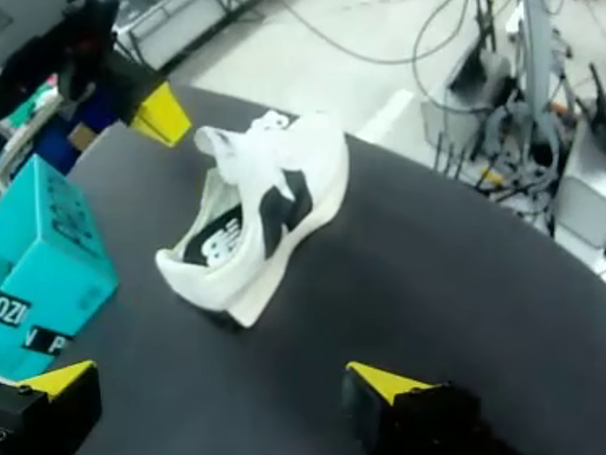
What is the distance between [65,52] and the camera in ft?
0.543

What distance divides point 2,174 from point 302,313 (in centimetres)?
277.1

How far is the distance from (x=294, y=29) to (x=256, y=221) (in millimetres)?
2702

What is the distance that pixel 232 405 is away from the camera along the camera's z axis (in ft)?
1.027

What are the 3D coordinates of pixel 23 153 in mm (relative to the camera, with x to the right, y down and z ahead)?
(-2187, -644, 2020)

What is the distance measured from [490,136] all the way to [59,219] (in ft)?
3.918

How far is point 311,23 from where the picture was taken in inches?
96.71

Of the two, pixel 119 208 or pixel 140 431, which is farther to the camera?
pixel 119 208

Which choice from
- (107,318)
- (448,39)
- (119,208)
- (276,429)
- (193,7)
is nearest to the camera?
(276,429)

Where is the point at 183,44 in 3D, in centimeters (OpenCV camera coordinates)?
(-110.0, -187.4, 295.2)

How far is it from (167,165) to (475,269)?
1.776ft

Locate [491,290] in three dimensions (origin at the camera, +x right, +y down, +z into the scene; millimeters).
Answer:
(186, 57, 291)

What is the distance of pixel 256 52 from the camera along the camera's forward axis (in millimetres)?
2490

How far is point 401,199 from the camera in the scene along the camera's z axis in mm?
382

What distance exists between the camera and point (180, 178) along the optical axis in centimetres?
56.2

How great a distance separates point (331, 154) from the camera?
0.402 meters

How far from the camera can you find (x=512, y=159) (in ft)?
3.362

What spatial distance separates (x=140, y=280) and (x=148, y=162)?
0.949 ft

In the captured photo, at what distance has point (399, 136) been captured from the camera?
58.91 inches

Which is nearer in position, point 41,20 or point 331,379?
point 41,20

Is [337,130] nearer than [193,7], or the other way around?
[337,130]

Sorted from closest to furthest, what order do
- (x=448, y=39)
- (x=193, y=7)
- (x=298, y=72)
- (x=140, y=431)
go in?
(x=140, y=431) < (x=448, y=39) < (x=298, y=72) < (x=193, y=7)

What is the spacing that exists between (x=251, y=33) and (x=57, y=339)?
10.134ft
